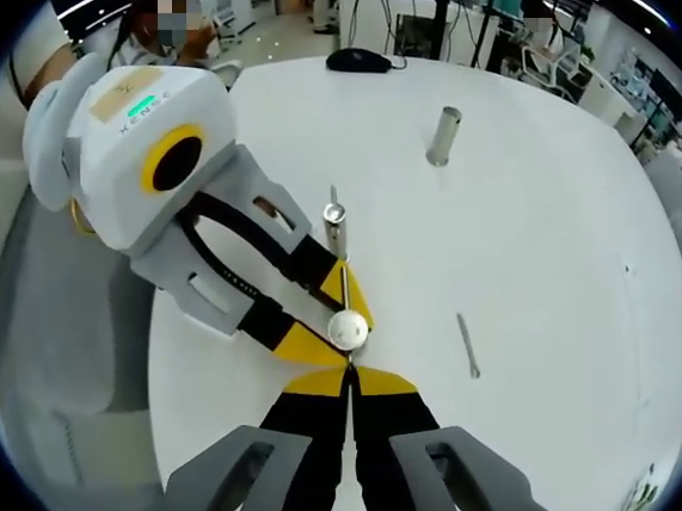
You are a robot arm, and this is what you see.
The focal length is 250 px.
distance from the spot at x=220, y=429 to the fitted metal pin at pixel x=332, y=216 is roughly 0.177 m
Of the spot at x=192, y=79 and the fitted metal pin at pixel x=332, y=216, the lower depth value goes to the spot at x=192, y=79.
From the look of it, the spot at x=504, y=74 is 1.367 m from the camera.
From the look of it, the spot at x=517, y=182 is 0.236 m from the camera.
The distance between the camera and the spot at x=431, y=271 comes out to 0.193 m.
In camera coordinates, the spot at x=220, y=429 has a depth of 0.143 m.
